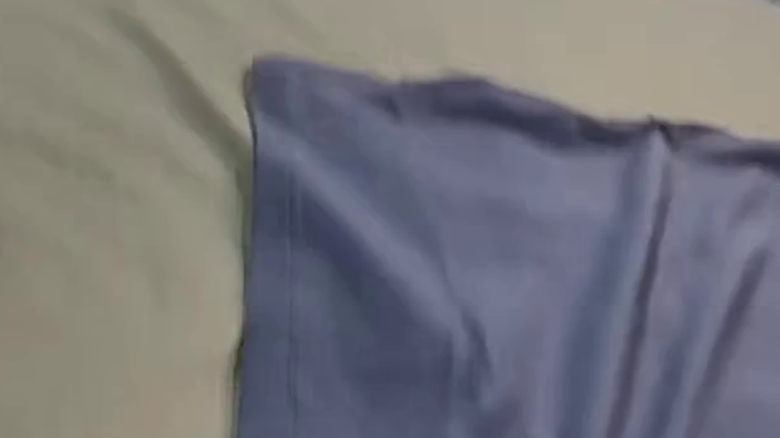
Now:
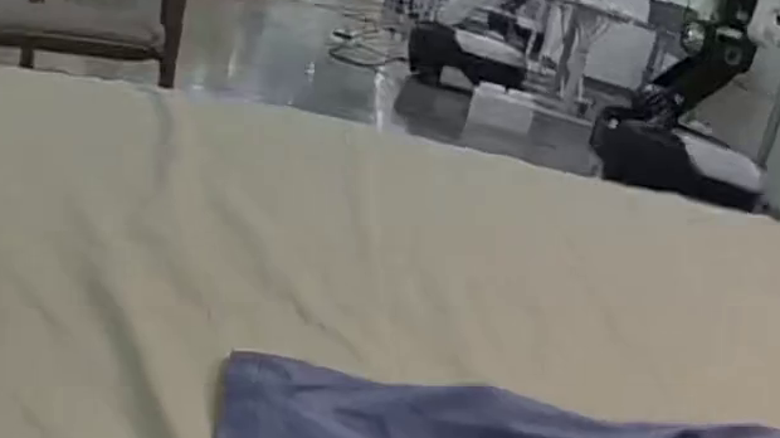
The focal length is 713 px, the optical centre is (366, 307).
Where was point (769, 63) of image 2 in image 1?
out of view
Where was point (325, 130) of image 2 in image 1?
out of view
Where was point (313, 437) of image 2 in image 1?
[335, 111]
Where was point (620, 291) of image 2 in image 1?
[593, 26]
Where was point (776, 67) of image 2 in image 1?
out of view
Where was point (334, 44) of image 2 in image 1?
out of view
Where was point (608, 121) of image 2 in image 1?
out of view
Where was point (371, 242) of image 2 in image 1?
out of view
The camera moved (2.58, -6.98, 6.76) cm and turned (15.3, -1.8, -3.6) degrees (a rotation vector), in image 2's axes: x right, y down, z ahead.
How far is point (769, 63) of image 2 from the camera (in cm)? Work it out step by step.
Match in image 1: out of view, so can't triangulate
Estimated depth: about 334.0 cm
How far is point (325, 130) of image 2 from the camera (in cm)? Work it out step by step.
Match in image 1: out of view, so can't triangulate
Estimated depth: about 89.6 cm
